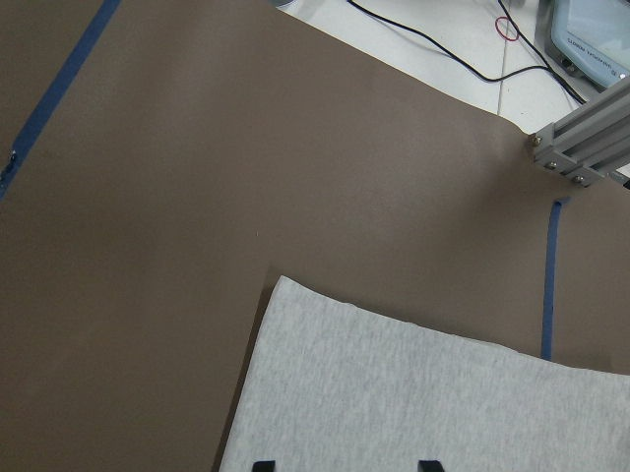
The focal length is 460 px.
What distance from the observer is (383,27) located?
22.34 inches

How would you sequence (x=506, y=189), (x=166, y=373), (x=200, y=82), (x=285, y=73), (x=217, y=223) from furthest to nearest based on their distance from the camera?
(x=506, y=189) > (x=285, y=73) > (x=200, y=82) > (x=217, y=223) > (x=166, y=373)

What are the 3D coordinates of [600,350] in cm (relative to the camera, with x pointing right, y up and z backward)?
(24.1, -9.5, -38.5)

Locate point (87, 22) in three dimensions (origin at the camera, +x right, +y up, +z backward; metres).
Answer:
(-0.157, 0.149, -0.313)

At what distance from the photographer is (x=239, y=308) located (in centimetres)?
29.0

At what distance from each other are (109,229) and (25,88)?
10.5 cm

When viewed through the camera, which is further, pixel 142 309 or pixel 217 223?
pixel 217 223

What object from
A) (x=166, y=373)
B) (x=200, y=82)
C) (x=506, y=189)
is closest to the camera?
(x=166, y=373)

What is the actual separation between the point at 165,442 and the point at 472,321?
22.9cm

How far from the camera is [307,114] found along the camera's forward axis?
1.162 feet

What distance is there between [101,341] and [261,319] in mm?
93

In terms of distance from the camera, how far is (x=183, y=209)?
29.7 centimetres

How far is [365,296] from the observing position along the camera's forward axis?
324 millimetres

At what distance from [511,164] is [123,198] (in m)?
0.326

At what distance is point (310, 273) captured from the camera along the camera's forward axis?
0.314 m

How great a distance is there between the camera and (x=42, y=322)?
0.819ft

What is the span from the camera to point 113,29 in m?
0.318

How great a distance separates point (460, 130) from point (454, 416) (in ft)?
0.784

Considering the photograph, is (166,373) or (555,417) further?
(555,417)

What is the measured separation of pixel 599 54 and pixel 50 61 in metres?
0.711

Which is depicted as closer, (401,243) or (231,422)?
(231,422)

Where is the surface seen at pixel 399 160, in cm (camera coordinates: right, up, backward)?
(6.8, 6.3, -37.2)

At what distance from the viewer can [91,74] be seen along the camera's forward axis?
0.992 ft
